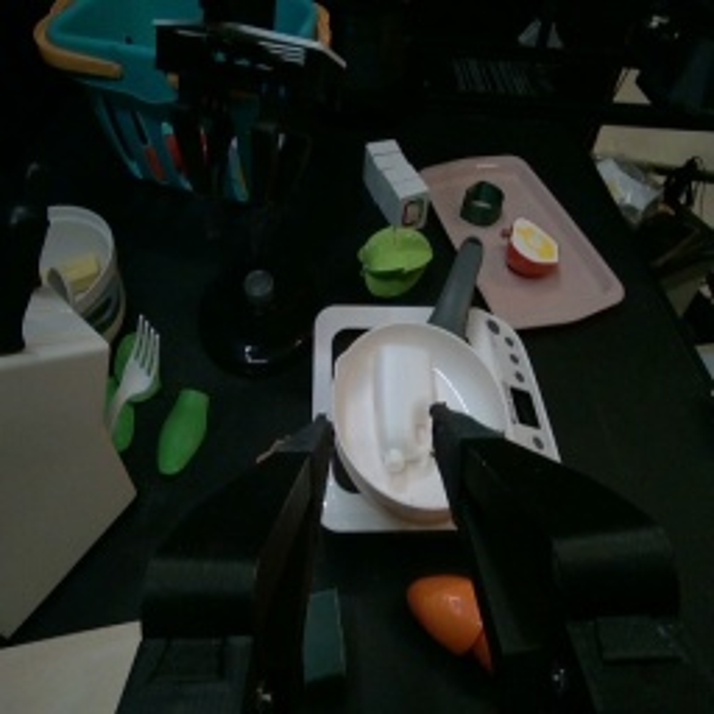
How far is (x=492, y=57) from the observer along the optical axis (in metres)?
0.745

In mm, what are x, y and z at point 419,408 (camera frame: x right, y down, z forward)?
(42, 25, 302)

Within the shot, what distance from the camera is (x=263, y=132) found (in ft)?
0.892

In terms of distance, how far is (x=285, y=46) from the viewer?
10.27 inches

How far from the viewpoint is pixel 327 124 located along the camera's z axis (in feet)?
1.972

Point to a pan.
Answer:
(391, 419)

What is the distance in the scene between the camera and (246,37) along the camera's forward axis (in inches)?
10.32

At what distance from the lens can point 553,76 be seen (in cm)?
75.4

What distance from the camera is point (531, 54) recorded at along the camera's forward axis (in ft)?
2.444

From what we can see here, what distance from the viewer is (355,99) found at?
61.9 cm
